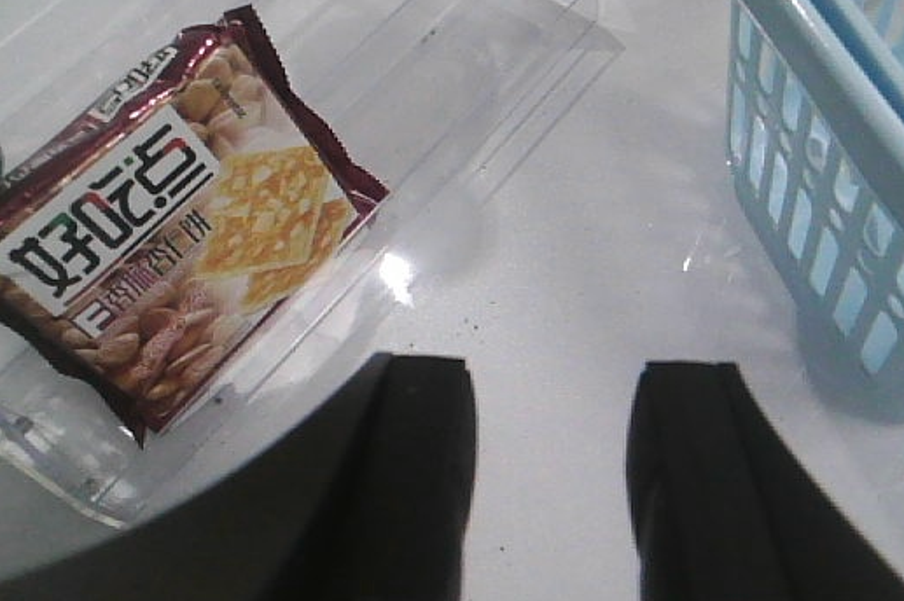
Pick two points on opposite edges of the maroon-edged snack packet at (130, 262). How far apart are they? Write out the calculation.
Physical size ≈ 13.7 cm
Edges: (33, 345), (311, 111)
Size in pixels = √((311 - 33)² + (345 - 111)²) = 363 px
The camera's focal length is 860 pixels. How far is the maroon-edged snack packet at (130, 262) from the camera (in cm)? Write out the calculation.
Depth = focal length · physical size / size in pixels = 860 · 13.7 / 363 = 32.5 cm
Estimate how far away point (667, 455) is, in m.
0.093
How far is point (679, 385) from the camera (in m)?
0.108
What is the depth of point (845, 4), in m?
0.239
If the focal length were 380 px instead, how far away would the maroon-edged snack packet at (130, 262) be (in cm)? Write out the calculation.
Depth = focal length · physical size / size in pixels = 380 · 13.7 / 363 = 14.3 cm
